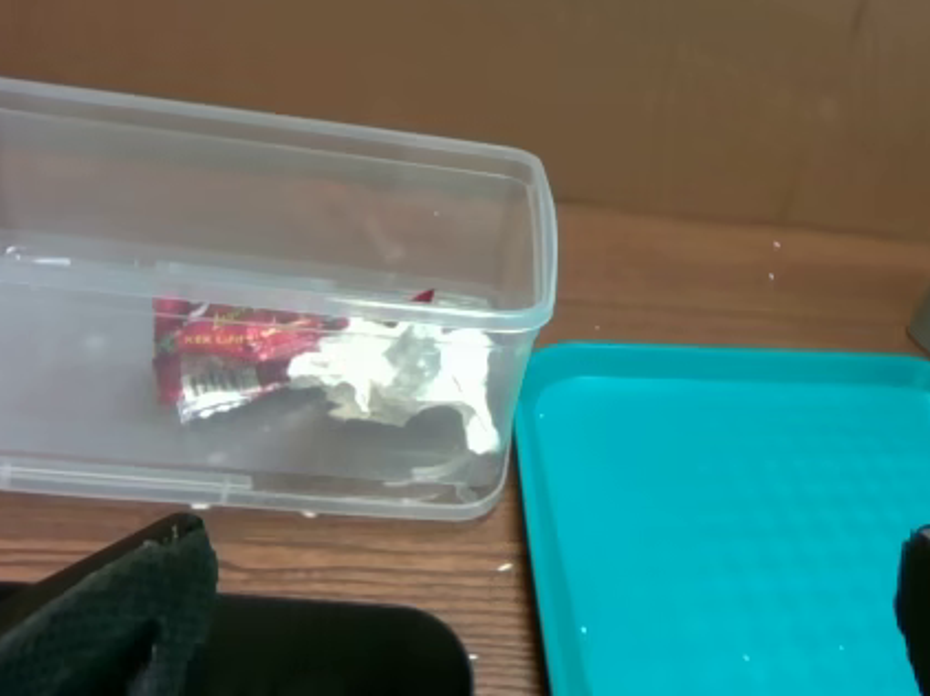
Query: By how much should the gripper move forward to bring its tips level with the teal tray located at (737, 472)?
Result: Approx. 8.5 inches.
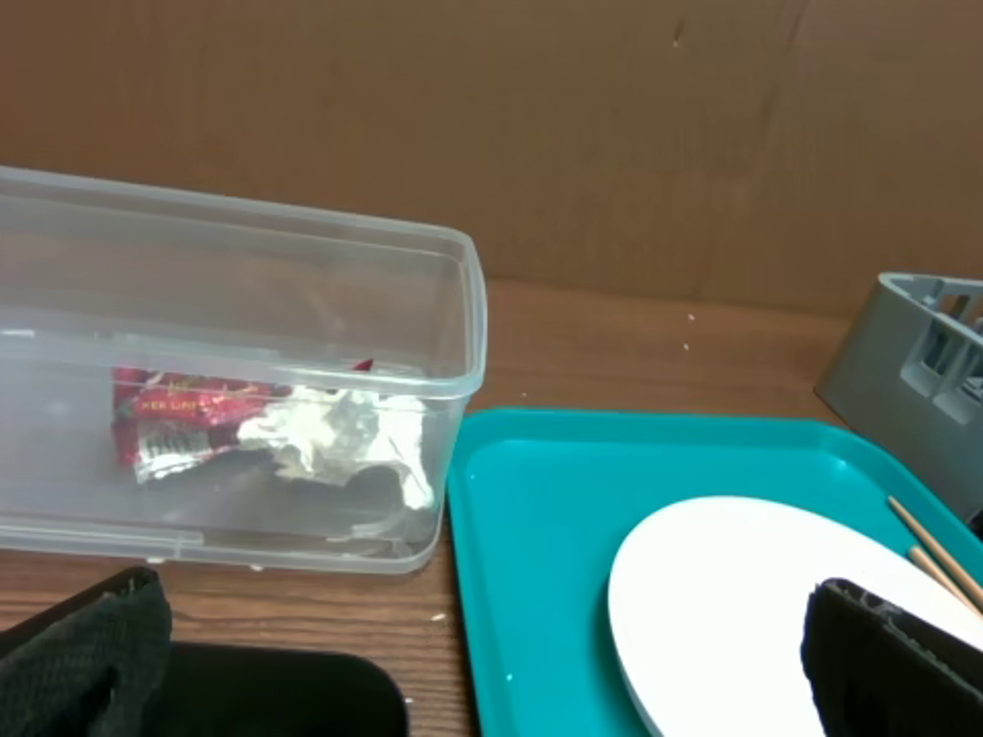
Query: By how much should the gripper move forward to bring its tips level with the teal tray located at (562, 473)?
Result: Approx. 9.9 inches.
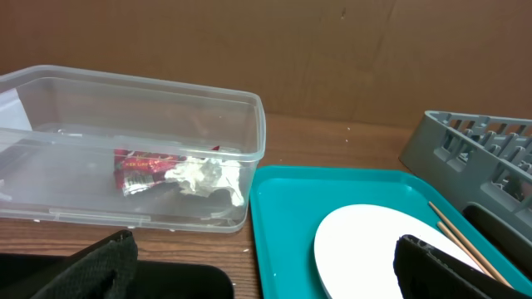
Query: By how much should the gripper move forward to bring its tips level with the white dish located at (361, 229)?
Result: Approx. 7.2 inches.
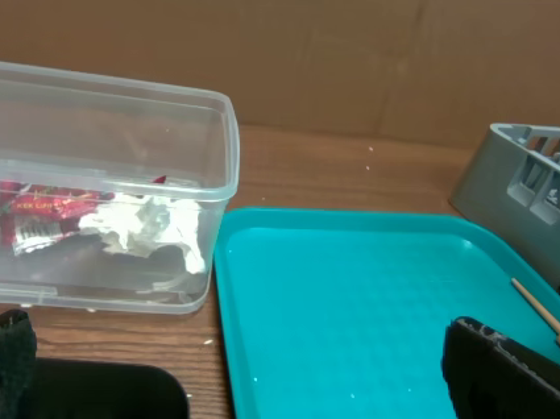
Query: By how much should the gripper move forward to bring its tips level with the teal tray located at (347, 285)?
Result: Approx. 8.5 inches.
